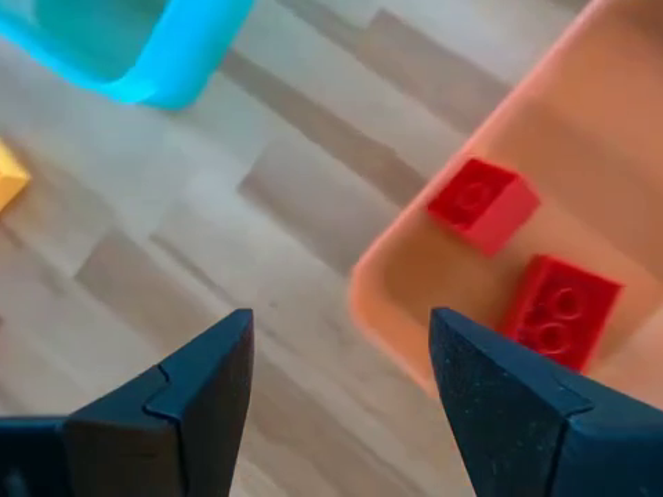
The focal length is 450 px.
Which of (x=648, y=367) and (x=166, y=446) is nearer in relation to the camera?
(x=166, y=446)

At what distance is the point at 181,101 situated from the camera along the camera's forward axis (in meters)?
0.210

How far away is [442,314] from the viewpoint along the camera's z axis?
0.341ft

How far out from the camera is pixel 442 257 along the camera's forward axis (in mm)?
219

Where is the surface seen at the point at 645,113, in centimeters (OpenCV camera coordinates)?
(14.1, -6.0, 20.9)

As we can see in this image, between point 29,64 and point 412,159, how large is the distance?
0.692 feet

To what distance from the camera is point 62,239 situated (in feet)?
0.763

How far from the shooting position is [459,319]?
0.100 m

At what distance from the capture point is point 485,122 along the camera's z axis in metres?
0.215

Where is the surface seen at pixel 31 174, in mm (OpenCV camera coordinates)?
(-164, -40, 233)

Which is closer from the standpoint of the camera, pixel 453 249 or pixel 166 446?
pixel 166 446

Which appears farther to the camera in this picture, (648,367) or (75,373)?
(75,373)

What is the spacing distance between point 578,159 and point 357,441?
0.170m

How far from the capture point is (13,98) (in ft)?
0.765

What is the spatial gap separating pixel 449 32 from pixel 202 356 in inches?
7.90

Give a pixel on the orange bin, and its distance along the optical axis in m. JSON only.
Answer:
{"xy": [572, 180], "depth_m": 0.213}

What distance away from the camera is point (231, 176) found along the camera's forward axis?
22.5 cm

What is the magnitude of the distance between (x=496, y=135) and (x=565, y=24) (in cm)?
5.9
